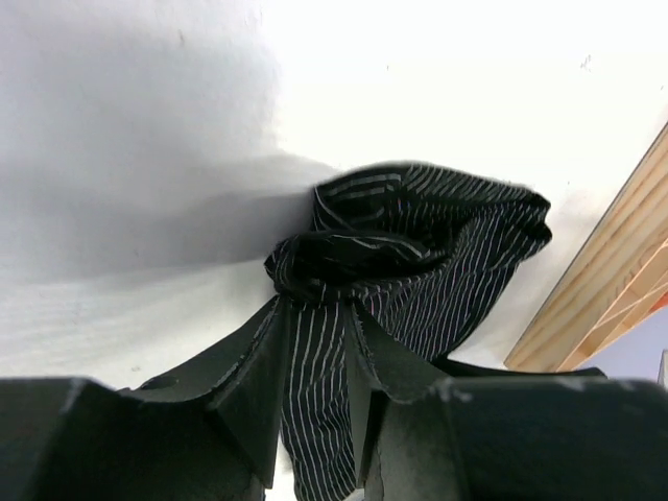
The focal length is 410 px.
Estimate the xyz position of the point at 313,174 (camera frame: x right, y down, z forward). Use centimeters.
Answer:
(-0.7, -3.0, 15.2)

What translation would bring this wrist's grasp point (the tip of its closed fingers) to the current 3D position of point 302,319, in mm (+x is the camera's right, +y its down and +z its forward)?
(-8, 11, 32)

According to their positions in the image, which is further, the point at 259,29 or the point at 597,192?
the point at 597,192

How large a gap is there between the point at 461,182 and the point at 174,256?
0.453 ft

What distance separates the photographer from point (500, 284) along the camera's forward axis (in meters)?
0.270

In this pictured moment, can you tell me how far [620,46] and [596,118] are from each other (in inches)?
1.73

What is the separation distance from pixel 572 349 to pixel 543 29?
351mm

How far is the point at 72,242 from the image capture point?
118mm

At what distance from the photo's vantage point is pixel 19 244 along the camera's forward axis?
111 millimetres

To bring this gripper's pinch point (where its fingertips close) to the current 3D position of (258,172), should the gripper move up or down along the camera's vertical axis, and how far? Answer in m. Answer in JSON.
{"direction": "up", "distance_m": 0.045}

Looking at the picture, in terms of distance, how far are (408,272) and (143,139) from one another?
0.123 m

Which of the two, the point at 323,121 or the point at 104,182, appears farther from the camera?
the point at 323,121

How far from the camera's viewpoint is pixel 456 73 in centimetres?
15.9

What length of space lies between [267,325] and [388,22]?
101mm

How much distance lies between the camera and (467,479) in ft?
0.095

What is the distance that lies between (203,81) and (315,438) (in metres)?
0.221

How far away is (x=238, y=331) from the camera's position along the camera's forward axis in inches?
4.19

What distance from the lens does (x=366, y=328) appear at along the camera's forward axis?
0.352ft

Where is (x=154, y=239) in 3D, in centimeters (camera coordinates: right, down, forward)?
(-5.7, -0.5, 13.2)

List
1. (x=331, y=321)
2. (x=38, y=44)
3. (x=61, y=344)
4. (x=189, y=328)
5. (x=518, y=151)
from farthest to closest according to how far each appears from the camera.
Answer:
(x=518, y=151) → (x=331, y=321) → (x=189, y=328) → (x=61, y=344) → (x=38, y=44)

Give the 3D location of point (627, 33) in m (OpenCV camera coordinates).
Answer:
(0.150, -0.112, 0.206)

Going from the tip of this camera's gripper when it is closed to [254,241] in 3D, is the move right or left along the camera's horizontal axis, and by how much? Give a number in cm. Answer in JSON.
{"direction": "left", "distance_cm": 2.5}

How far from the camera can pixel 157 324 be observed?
155mm

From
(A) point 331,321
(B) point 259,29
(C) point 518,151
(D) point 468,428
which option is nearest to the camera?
(D) point 468,428

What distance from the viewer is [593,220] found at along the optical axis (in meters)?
0.356

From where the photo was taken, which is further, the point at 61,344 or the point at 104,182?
the point at 61,344

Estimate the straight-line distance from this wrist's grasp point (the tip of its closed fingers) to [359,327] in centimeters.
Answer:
4.3
